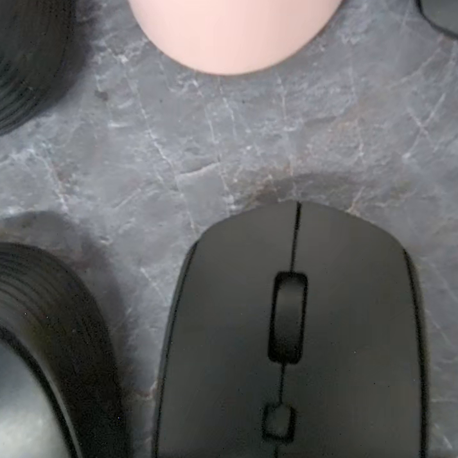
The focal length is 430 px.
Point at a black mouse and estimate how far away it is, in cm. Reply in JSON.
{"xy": [290, 422], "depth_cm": 7.9}
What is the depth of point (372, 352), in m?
0.08
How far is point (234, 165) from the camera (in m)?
0.11
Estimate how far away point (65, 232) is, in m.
0.12
